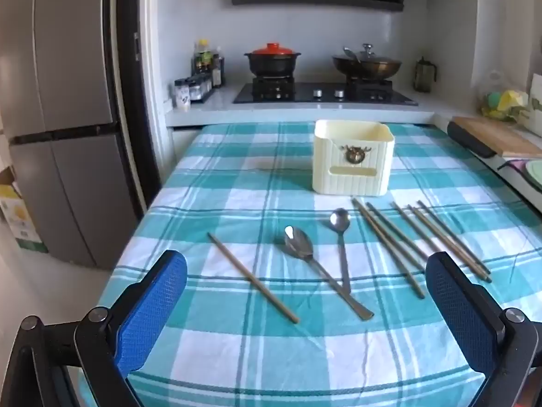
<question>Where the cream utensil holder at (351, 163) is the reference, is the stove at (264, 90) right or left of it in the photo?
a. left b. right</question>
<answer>a.</answer>
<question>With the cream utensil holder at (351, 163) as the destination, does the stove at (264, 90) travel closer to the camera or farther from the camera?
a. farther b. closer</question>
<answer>b.</answer>
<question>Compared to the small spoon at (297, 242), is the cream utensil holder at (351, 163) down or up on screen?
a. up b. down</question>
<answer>a.</answer>
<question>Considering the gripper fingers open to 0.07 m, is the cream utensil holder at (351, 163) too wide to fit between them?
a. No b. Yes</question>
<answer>b.</answer>
